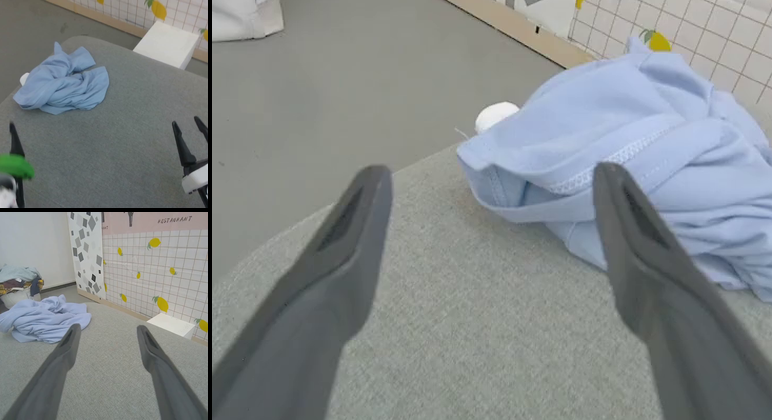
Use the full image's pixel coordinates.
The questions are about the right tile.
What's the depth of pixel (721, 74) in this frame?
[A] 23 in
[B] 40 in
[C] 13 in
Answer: [B]
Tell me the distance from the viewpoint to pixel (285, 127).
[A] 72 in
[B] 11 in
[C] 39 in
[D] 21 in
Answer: [C]
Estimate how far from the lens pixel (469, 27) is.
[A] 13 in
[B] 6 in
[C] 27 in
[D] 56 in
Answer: [D]
